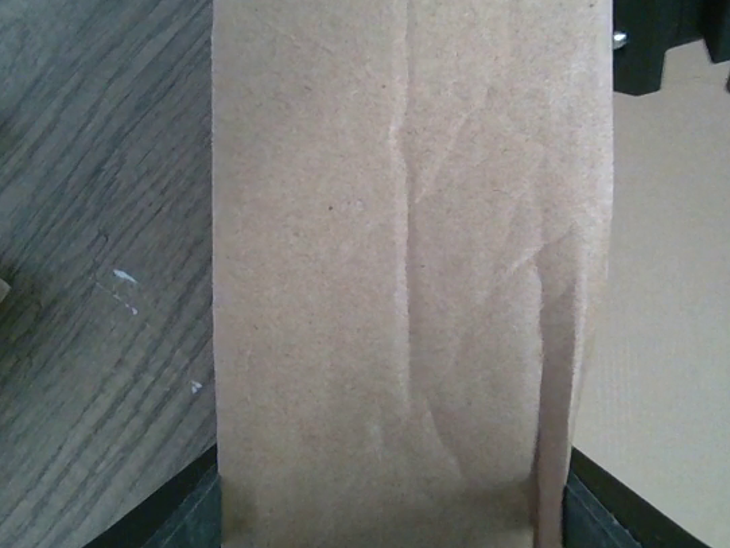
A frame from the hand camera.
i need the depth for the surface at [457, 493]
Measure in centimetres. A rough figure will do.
That's 8 centimetres.
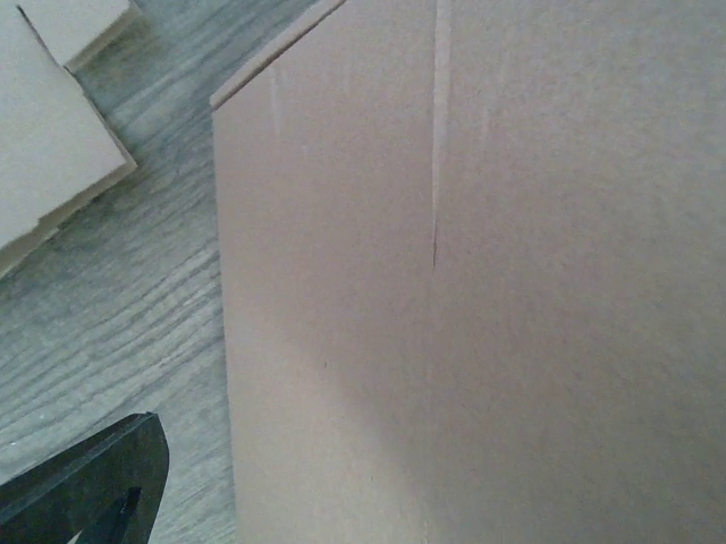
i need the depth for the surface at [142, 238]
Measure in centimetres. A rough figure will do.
That's 28 centimetres.
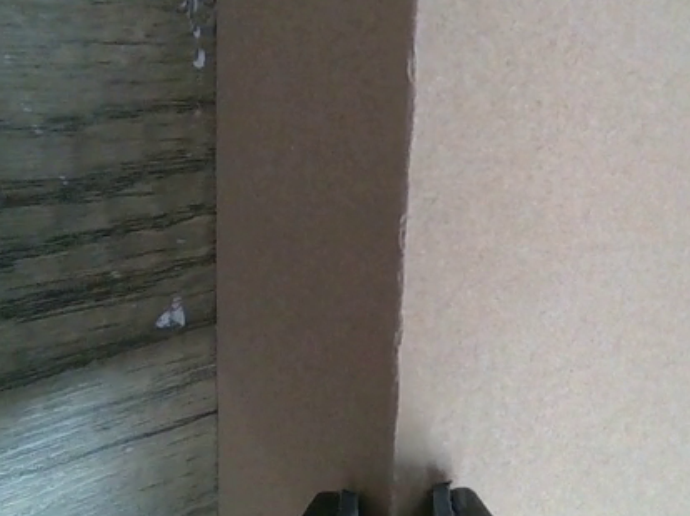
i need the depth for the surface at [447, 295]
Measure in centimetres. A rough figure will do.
That's 8 centimetres.
